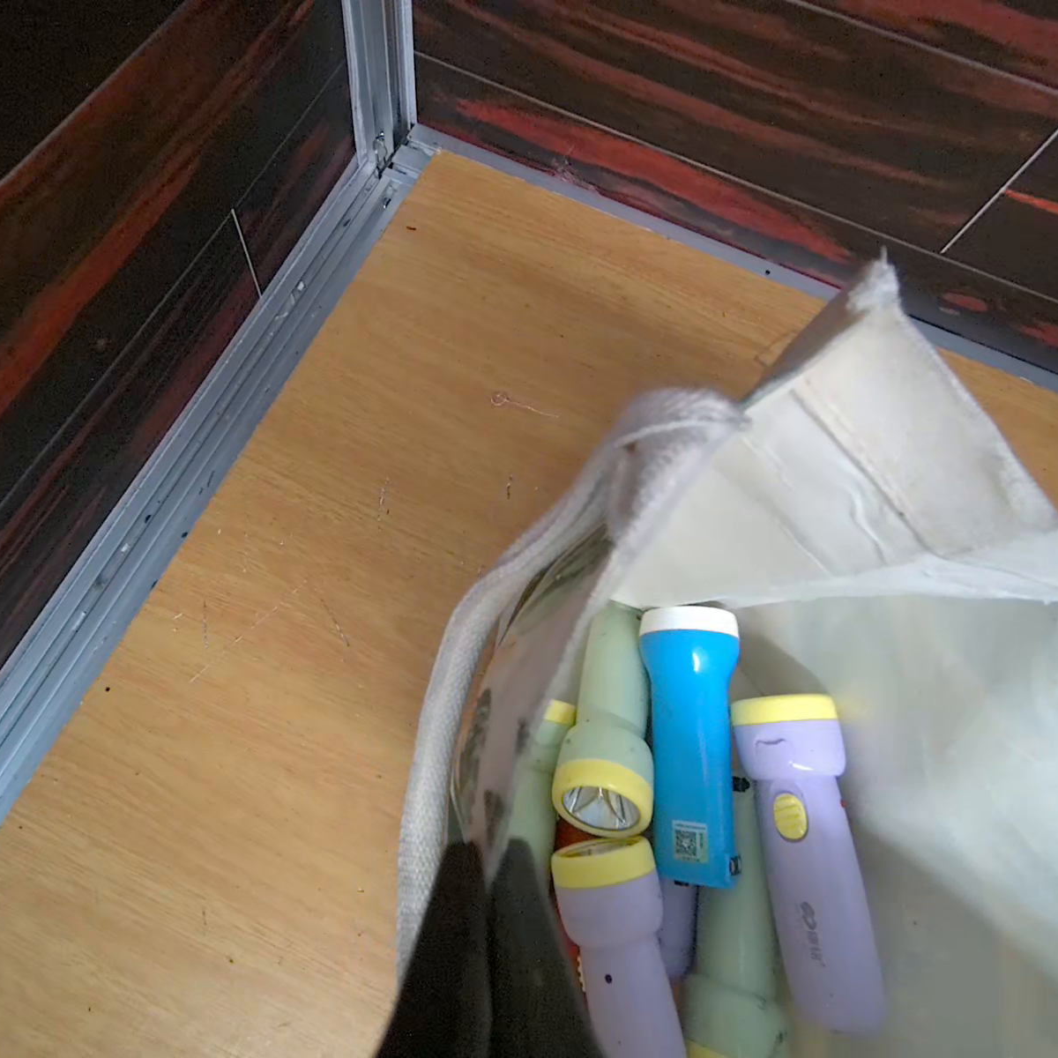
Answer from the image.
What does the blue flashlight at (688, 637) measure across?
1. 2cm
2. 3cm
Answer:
2
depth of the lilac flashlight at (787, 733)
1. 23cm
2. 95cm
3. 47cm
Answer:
1
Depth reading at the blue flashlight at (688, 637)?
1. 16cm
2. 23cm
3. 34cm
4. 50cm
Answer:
2
